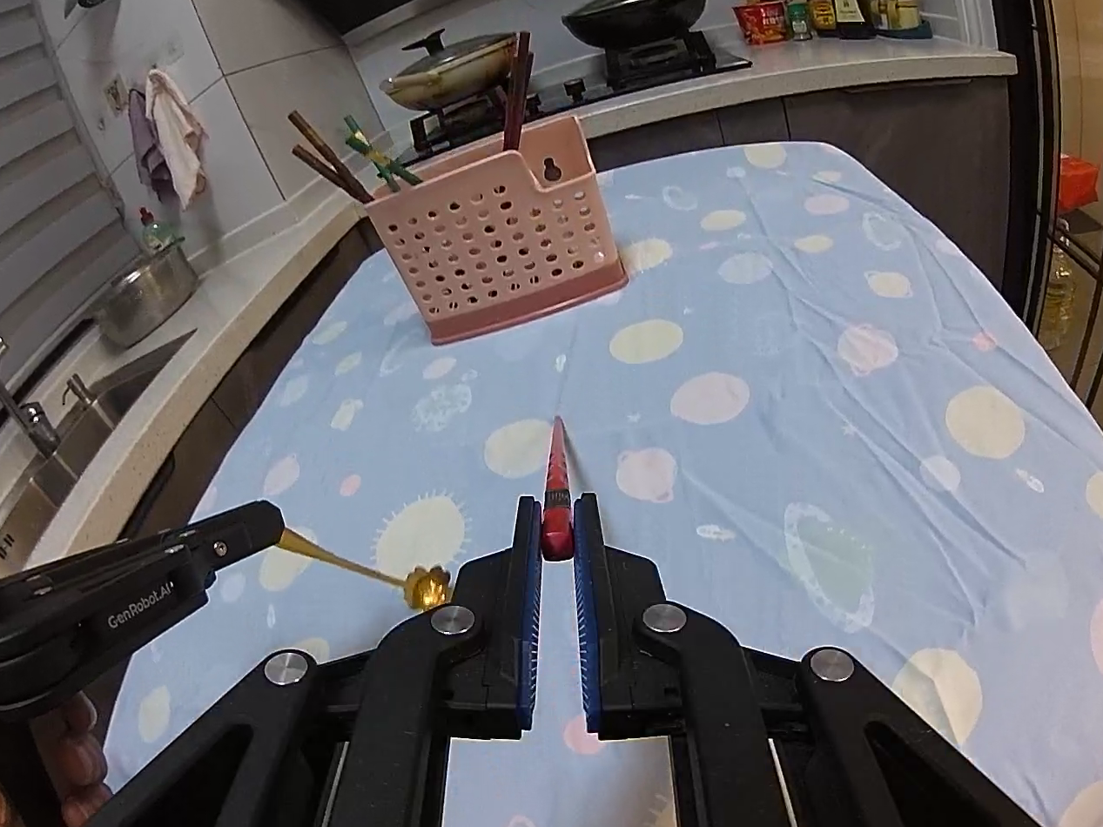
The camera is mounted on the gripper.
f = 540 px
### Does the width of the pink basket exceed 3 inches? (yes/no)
yes

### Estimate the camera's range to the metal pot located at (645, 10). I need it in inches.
33.1 inches

